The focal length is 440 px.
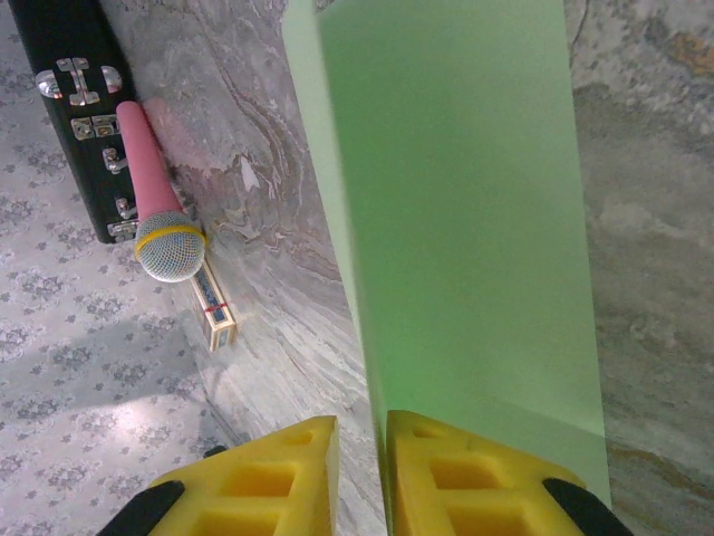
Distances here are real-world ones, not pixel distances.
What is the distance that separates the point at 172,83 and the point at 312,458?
0.291 m

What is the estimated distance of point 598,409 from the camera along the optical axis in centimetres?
9.2

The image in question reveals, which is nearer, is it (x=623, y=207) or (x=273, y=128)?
(x=623, y=207)

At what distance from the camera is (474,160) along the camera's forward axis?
96 mm

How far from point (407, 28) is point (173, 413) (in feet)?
2.522

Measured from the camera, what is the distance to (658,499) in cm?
8.7

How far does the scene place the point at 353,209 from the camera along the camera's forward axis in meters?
0.144

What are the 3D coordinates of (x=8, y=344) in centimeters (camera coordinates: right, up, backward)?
(-49.9, -10.8, -61.4)

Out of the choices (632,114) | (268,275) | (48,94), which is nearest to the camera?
(632,114)

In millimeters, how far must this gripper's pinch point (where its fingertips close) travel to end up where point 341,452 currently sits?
164

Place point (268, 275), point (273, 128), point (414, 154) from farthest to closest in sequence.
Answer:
point (268, 275) → point (273, 128) → point (414, 154)

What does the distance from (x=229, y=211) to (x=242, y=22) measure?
124 mm

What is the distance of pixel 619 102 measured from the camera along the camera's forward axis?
6.9 cm

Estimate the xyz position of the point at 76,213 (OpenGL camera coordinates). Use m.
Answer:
(-0.425, 0.082, -0.651)

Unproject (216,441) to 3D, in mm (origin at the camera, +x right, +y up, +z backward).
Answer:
(-251, -307, -768)

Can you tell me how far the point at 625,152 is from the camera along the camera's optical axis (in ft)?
0.234

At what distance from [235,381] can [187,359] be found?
1.062ft

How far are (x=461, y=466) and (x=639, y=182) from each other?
55 millimetres

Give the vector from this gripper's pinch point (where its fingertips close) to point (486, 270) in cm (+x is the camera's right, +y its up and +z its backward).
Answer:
(2.9, 3.5, -1.0)

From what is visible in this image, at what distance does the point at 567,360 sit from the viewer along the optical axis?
0.094 m

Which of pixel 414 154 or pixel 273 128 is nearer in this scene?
pixel 414 154

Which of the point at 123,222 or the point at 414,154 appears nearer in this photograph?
the point at 414,154

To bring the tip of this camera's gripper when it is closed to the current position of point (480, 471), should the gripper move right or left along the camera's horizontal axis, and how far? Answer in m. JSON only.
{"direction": "right", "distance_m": 0.019}

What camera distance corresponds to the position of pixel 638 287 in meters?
0.077

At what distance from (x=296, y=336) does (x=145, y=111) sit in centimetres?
28.4

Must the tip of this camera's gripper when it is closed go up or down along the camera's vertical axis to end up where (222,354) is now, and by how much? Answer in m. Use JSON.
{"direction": "down", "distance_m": 0.058}

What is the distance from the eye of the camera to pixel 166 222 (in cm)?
32.8
